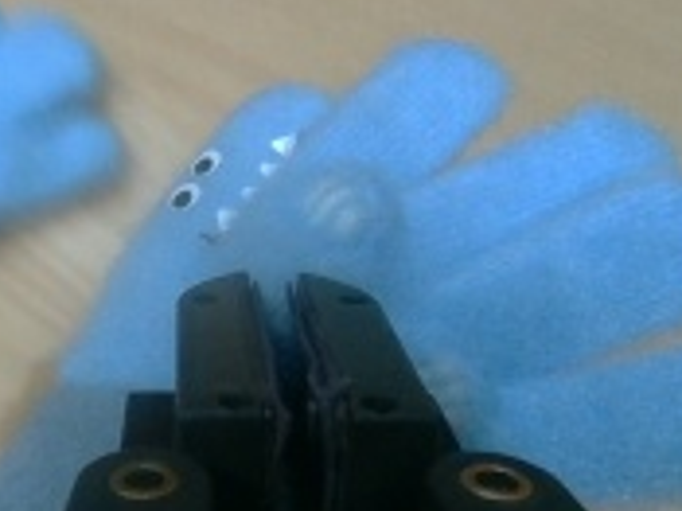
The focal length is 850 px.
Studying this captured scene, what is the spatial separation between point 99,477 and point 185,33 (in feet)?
0.540

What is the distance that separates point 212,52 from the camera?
0.212 metres

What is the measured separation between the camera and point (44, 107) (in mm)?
185

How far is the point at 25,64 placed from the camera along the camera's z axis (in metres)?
0.189

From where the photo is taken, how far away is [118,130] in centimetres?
19.6

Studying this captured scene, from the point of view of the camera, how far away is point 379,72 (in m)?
0.199

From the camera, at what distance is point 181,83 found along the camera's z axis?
0.676ft

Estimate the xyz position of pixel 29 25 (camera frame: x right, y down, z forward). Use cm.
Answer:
(-7.7, -5.7, 20.3)

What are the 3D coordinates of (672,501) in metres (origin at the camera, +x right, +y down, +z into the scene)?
(0.060, 0.046, 0.167)

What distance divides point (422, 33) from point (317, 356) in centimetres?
15.0

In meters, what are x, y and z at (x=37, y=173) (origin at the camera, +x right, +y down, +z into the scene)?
(-0.066, -0.018, 0.178)

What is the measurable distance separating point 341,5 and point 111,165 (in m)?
0.077

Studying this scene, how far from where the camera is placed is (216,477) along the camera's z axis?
0.249 feet

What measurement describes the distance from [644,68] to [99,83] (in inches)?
5.23

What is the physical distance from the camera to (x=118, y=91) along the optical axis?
202 millimetres

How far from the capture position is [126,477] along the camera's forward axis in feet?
0.233

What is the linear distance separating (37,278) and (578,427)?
0.112m

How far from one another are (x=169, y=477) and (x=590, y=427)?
0.112 m
